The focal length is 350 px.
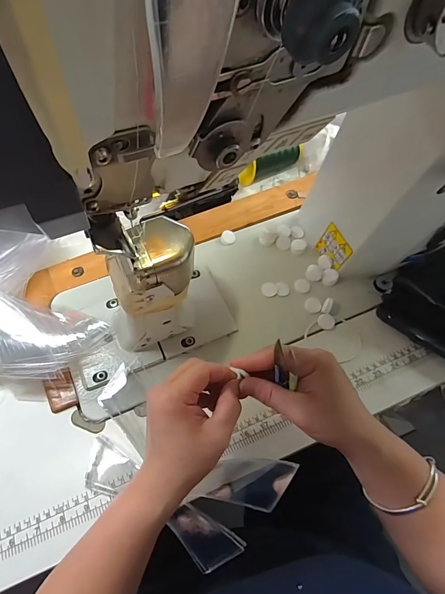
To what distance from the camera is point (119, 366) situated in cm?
40.7

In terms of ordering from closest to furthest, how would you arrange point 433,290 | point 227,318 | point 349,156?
point 349,156 < point 227,318 < point 433,290

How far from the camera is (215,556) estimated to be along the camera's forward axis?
33.9 centimetres

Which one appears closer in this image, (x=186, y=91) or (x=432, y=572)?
(x=186, y=91)

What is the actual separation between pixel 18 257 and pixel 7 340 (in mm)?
114

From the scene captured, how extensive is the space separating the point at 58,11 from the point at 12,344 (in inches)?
13.62

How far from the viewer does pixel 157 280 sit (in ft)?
0.96

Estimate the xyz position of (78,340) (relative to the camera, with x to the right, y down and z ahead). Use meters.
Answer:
(-0.171, 0.052, 0.396)

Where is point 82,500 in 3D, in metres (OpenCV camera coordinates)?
(-0.146, 0.212, 0.341)

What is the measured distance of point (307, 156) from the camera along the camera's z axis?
2.017ft

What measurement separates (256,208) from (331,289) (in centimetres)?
16.4

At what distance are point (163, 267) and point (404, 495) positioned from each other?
277 millimetres

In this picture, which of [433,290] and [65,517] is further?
[433,290]

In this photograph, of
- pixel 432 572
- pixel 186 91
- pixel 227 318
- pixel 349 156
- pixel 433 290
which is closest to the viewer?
pixel 186 91

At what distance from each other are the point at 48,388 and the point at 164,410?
0.657 feet

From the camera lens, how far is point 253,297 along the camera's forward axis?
47.7cm

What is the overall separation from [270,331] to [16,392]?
322 millimetres

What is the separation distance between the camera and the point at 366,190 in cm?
40.0

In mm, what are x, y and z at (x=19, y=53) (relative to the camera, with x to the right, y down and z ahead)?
(-61, -72, 102)

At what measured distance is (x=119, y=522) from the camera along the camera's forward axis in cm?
26.5

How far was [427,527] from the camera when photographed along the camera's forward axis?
0.33 metres

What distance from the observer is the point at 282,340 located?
18.01 inches
